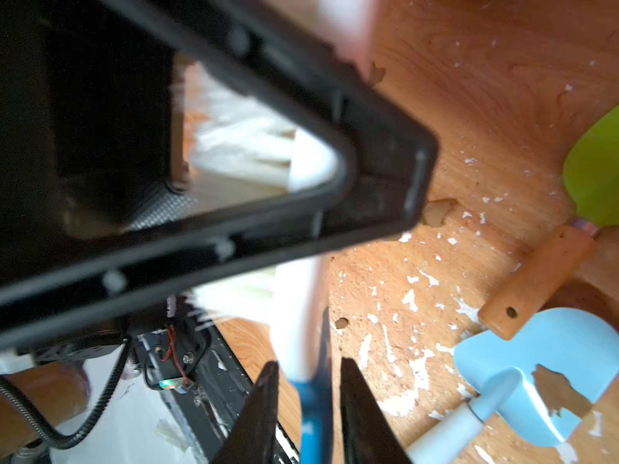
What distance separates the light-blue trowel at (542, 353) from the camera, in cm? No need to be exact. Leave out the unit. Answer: 18
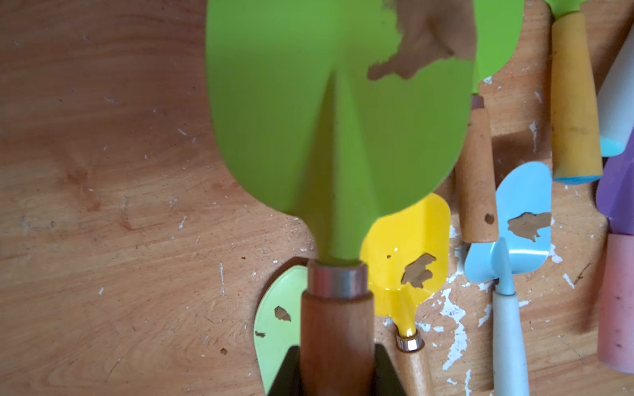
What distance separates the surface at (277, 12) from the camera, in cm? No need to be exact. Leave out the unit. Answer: 8
